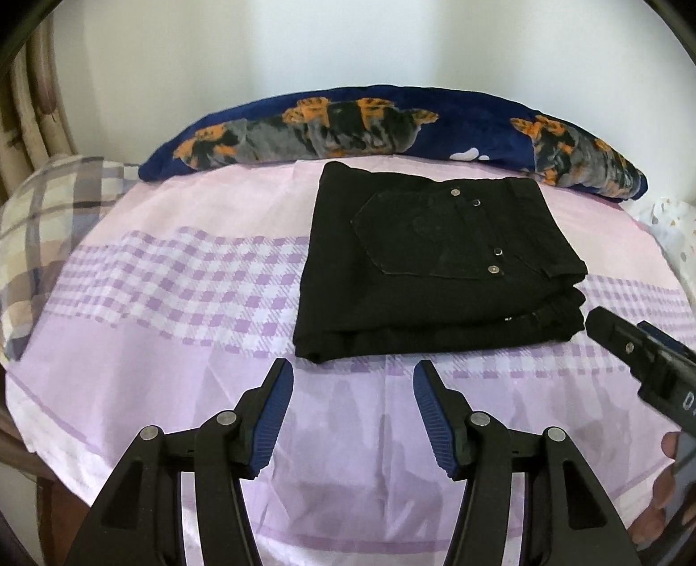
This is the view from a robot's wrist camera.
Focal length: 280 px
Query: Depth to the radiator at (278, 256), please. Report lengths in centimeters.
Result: I don't see any radiator in this image.
